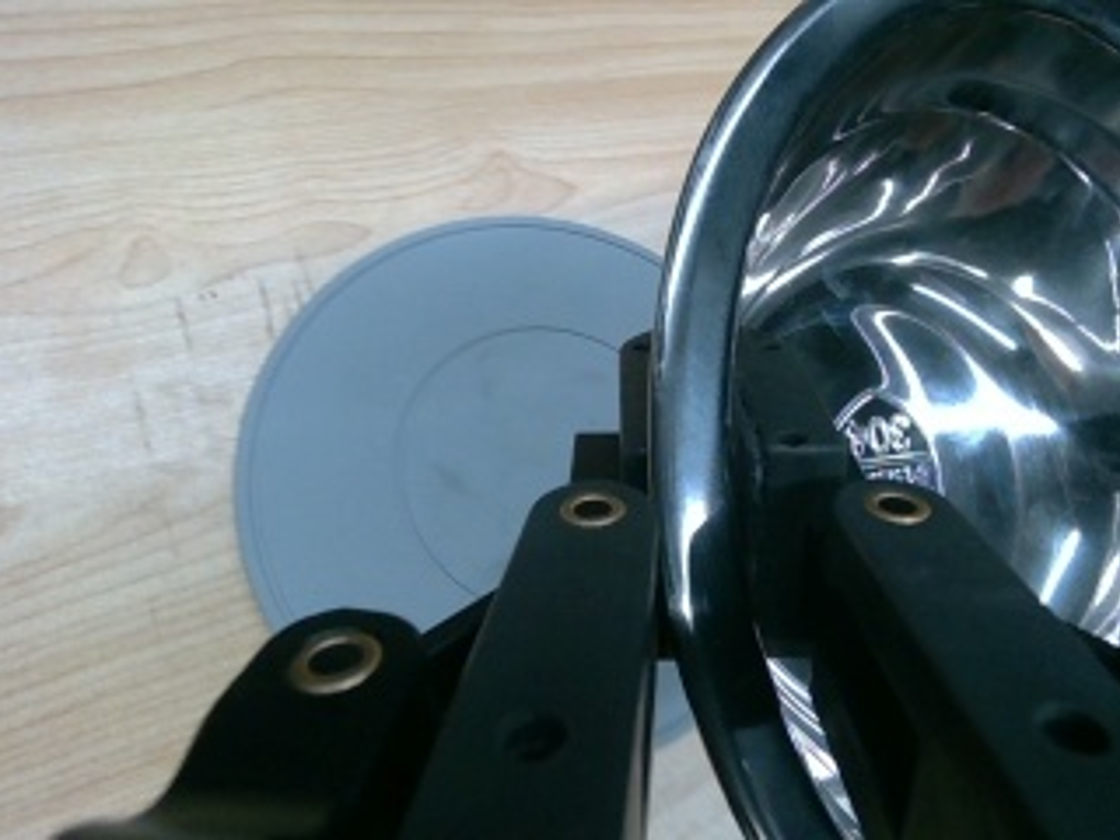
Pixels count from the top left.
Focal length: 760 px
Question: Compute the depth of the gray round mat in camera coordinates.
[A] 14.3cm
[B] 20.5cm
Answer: [B] 20.5cm

